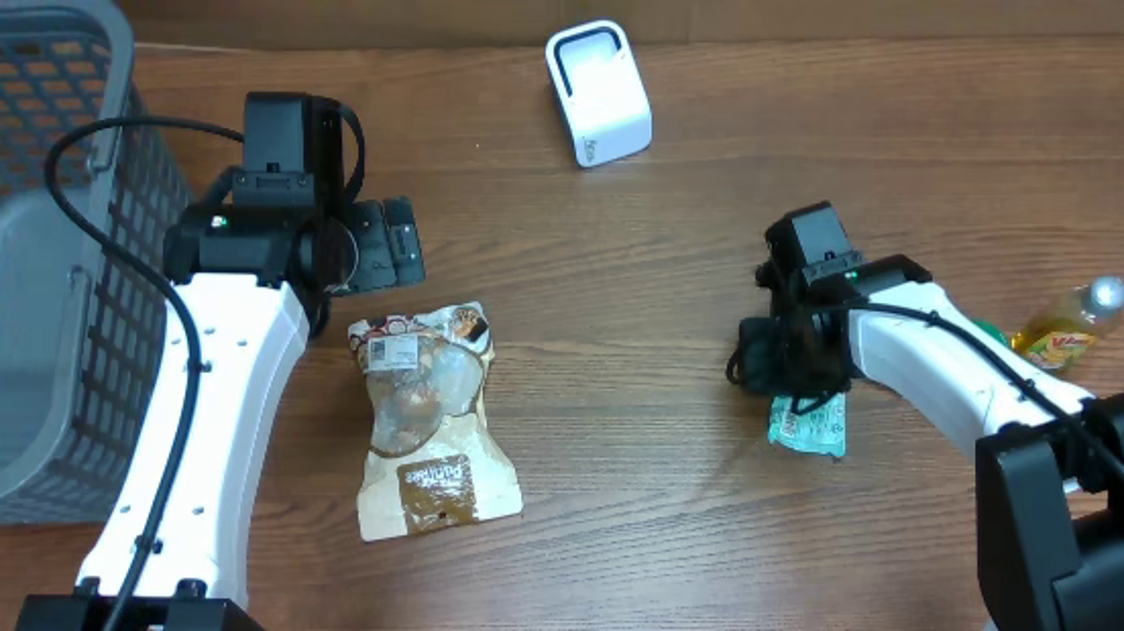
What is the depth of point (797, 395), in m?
0.836
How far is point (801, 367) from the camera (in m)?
0.780
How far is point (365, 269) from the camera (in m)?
0.701
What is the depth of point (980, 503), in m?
0.495
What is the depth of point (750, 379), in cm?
81.6
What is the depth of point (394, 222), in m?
0.726
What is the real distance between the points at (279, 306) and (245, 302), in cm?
1.7
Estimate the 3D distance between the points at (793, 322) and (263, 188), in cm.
43.3
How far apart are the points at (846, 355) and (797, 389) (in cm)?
16.5
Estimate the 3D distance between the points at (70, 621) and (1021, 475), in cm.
44.4
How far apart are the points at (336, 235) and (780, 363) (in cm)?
40.0
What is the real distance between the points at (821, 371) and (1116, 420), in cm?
32.4
